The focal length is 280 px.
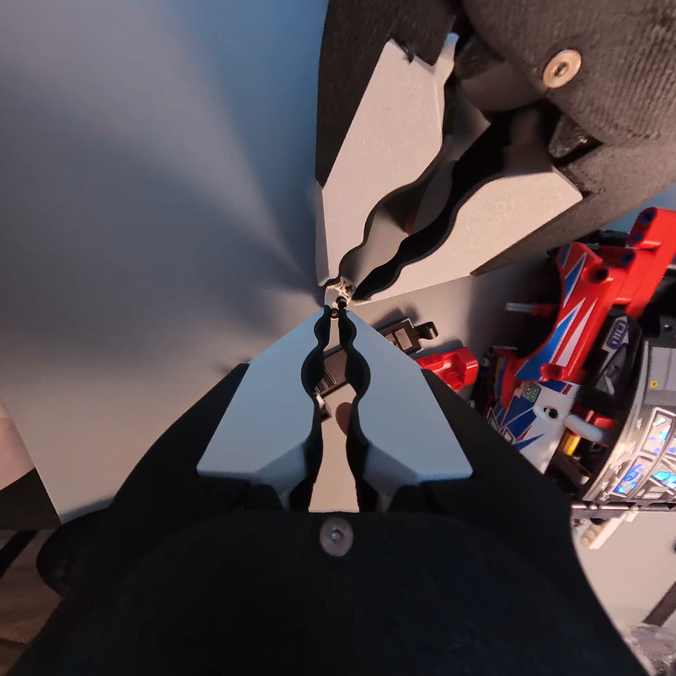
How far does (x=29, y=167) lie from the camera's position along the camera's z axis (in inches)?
5.20

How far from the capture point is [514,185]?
0.081 metres

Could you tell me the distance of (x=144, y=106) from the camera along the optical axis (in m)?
0.126

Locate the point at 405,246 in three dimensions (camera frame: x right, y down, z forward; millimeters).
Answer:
(28, -38, 119)

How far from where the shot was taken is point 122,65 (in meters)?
0.120

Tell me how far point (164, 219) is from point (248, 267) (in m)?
0.046

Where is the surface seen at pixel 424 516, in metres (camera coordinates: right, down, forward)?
(0.016, 0.033, 0.052)

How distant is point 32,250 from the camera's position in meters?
0.146

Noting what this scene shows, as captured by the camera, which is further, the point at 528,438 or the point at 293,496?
the point at 293,496

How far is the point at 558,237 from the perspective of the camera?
0.298 ft

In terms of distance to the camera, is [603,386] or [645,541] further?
[645,541]

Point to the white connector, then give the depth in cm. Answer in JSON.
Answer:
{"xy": [342, 291], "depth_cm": 15.6}

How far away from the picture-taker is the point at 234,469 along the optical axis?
64 mm

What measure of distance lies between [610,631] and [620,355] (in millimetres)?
120

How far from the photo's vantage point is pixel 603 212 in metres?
0.082

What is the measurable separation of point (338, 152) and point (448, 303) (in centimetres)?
11.4

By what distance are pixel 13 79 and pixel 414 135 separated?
0.173m

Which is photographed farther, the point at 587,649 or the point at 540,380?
the point at 540,380

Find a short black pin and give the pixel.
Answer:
[336, 311]
